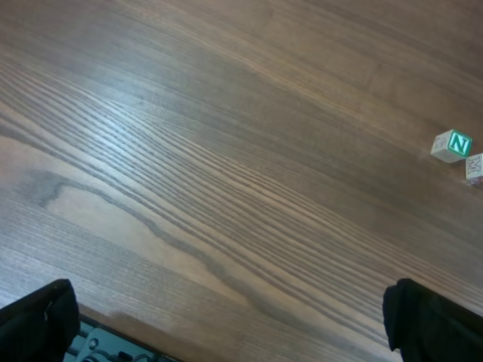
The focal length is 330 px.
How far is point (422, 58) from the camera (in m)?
0.463
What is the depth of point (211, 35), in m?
0.438
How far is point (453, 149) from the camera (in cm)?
40.8
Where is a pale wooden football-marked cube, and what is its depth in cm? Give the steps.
Location: (451, 146)
Edge pixels: (445, 161), (458, 132)
Span in pixels = √((458 − 445)² + (161 − 132)²) = 32 px
True span ≈ 4.0 cm
Distance from the camera = focal length × true span / span in pixels = 330 × 4.0 / 32 = 41.2 cm
